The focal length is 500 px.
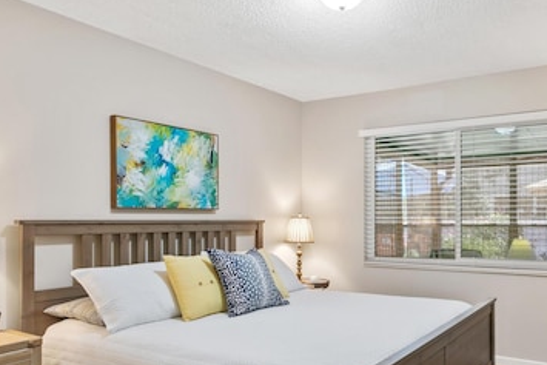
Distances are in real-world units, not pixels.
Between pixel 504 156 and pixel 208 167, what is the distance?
2.45 metres

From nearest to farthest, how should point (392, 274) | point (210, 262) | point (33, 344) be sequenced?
point (33, 344) < point (210, 262) < point (392, 274)

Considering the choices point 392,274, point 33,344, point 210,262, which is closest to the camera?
point 33,344

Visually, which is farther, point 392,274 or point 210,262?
point 392,274

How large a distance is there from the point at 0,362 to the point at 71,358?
33cm

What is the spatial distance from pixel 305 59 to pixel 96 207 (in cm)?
184

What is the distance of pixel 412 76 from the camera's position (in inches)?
165

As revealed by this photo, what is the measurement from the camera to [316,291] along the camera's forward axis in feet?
12.5

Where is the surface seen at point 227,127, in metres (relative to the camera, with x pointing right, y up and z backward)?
(-0.37, 0.46, -4.37)

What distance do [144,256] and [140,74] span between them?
4.19 feet

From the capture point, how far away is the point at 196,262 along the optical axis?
3151 millimetres

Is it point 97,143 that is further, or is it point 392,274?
point 392,274

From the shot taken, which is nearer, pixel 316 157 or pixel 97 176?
pixel 97 176

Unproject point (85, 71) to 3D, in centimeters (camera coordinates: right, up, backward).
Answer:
(-117, 69, -341)

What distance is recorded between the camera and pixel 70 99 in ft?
10.9

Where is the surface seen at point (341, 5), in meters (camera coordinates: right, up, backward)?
(0.36, 0.90, -2.58)

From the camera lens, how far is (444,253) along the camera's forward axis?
4282mm

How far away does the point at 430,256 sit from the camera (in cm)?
437

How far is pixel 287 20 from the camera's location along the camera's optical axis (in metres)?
3.16

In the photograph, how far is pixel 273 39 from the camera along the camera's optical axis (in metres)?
3.50

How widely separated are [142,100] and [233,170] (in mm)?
1014

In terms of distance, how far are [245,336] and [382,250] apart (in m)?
2.55

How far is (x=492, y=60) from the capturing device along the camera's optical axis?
12.2 ft
